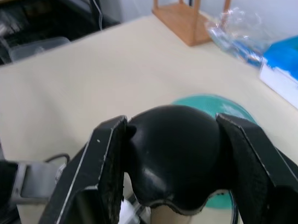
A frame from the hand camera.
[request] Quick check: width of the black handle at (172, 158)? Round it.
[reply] 4 centimetres
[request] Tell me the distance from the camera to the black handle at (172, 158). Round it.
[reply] 7 centimetres
